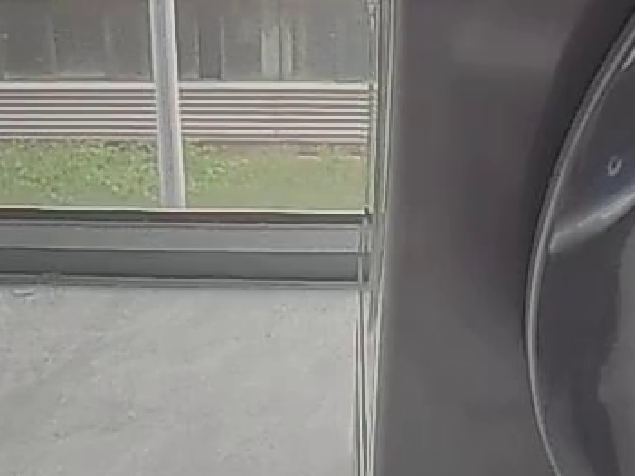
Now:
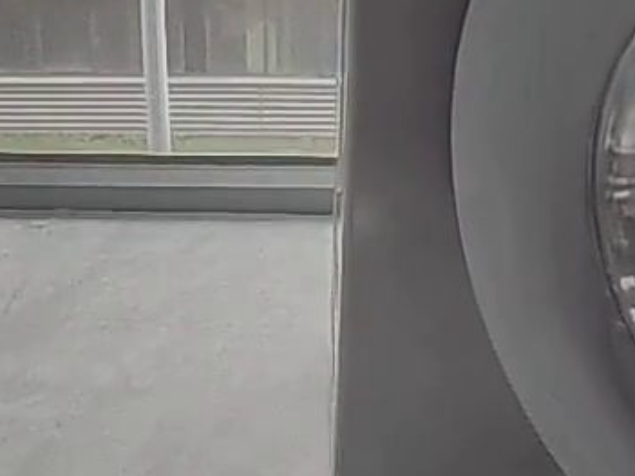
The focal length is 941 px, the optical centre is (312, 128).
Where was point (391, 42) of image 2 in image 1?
[449, 177]
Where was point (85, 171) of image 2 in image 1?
[78, 229]
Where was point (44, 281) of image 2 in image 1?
[29, 363]
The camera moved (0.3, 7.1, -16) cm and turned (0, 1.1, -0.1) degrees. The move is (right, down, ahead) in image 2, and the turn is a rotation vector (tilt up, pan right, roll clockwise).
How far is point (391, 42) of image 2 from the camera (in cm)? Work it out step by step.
Same point in image 1: (449, 177)
Lens distortion: small
Corrected for the turn = (449, 177) rotated by (0, -1.1, 0.1) degrees = (431, 177)
Disparity in y = 177 - 42 = 135 px
Pixels from centre = 177 - 128 = 49 px
Depth = (focal length * move down - pixels from centre * move ahead) / disparity = (941 * 7.1 - 49 * (-16)) / 135 = (6681.1 - (-784)) / 135 = 7465.1 / 135 = 55.3 cm
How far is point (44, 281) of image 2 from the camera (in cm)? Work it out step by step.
Same point in image 1: (29, 363)
Lens distortion: too large to triangulate
Depth by eye ≈ 121.0 cm
